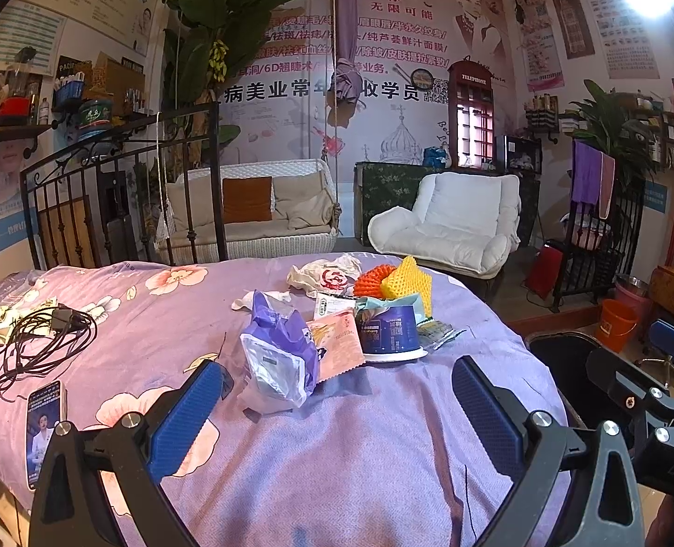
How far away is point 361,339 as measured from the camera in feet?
1.056

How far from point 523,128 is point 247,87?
2893 mm

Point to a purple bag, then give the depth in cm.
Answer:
[279,352], 24.5 cm

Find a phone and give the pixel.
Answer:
[42, 426]

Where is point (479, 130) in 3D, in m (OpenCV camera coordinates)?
(1.483, -1.499, 2.441)

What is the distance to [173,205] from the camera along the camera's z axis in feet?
5.586

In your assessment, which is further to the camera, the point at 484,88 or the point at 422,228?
the point at 484,88

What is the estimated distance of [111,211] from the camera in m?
1.344

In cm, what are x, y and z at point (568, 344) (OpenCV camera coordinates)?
(43.9, 13.3, 40.0)

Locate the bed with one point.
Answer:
[336,453]

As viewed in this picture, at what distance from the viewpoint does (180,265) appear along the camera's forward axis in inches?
57.34

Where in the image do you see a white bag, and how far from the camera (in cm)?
(324, 275), 49.7 cm

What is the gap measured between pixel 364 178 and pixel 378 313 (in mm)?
2136

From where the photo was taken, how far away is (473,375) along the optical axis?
0.299 feet

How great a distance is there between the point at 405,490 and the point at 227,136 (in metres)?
2.826

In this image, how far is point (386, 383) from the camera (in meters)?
0.272

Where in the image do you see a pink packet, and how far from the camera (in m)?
(337,342), 0.290 m

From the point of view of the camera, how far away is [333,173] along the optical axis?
261.0 centimetres

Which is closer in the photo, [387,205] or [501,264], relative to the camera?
[501,264]

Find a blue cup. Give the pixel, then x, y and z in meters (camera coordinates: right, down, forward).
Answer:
(389,333), at (0.057, 0.065, 0.304)

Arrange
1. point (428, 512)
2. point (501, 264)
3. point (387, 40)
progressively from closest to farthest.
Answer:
point (428, 512)
point (501, 264)
point (387, 40)

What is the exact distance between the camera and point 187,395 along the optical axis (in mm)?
81

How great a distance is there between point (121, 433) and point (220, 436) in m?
0.194
